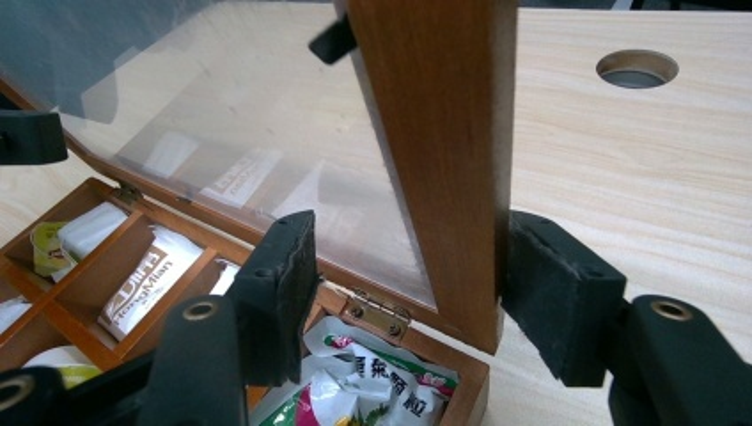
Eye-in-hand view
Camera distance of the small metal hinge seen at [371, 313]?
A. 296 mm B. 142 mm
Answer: B
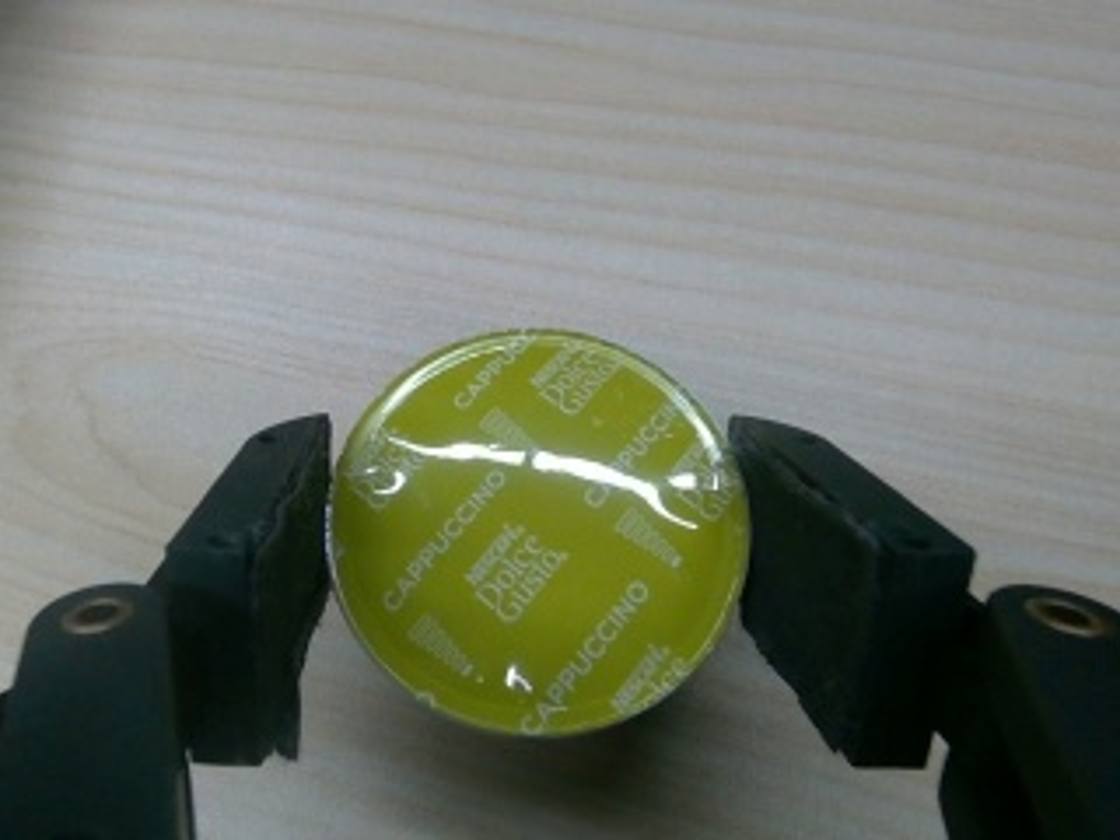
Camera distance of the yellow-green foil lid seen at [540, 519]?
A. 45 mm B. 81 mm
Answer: B
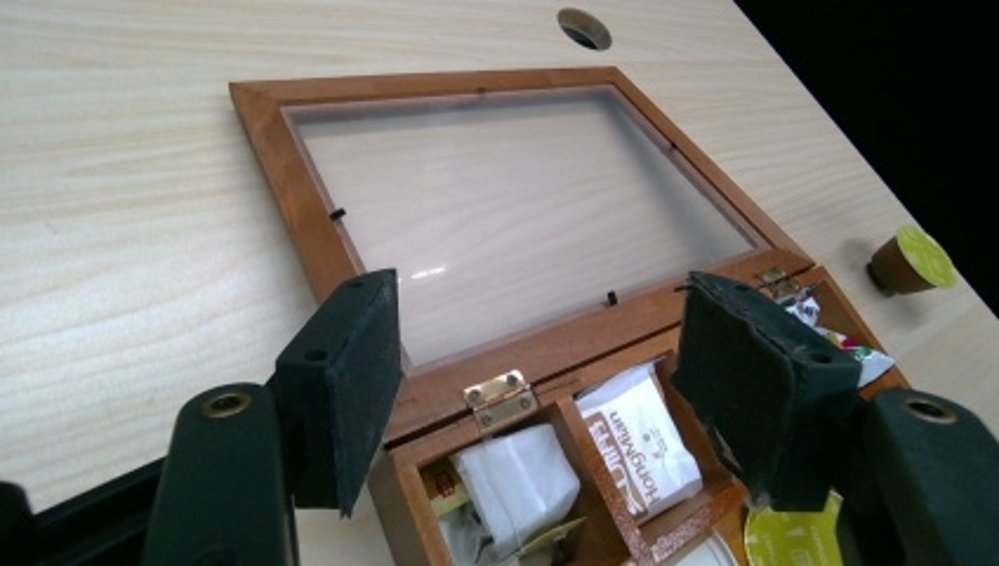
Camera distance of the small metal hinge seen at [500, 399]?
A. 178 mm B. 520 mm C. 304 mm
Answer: A
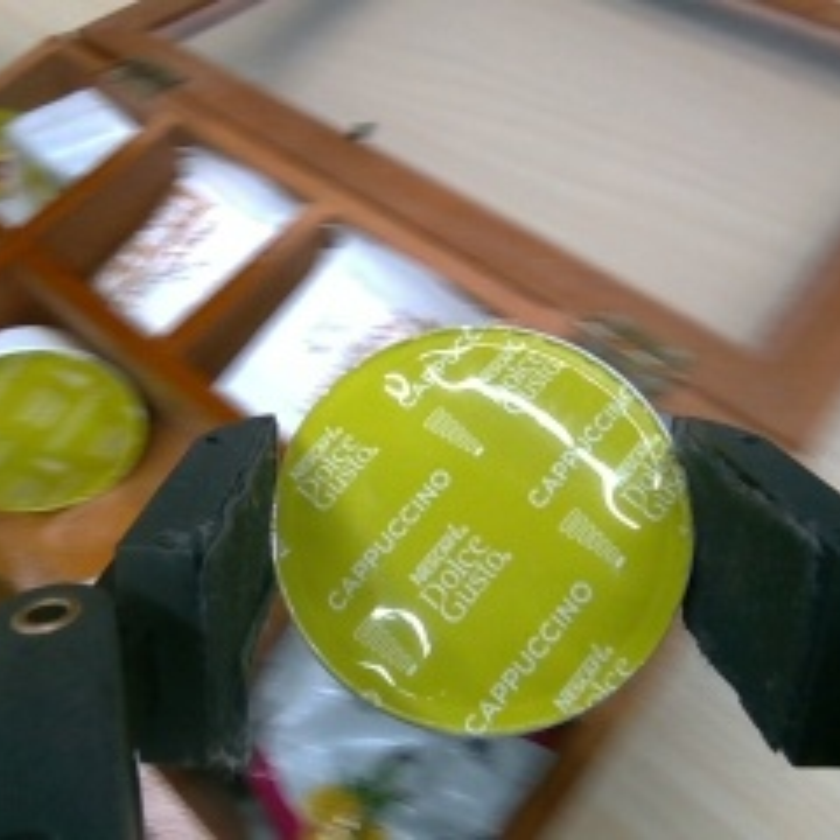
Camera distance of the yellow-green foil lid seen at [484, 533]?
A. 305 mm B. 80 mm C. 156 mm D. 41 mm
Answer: B
